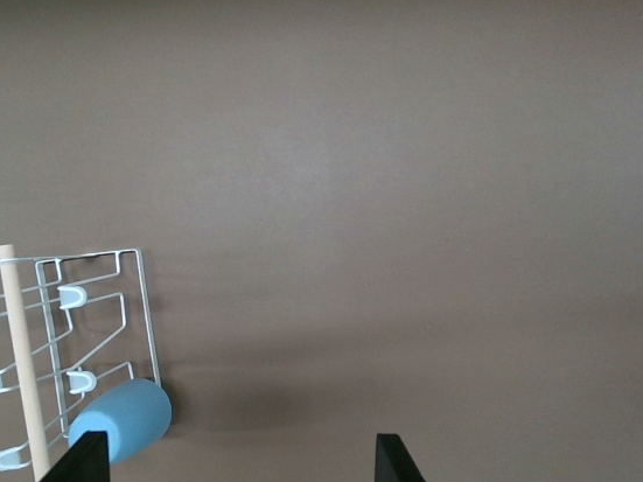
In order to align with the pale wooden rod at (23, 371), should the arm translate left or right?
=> left
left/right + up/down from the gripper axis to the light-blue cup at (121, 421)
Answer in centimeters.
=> left: 13.5 cm / down: 10.6 cm
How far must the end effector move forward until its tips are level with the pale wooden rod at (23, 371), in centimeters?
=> 23.4 cm
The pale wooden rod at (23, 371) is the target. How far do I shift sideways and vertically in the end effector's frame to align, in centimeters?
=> left: 21.3 cm / down: 4.9 cm
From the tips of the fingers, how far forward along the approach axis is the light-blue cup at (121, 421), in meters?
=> 0.258 m
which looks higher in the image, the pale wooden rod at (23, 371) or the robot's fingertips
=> the pale wooden rod at (23, 371)
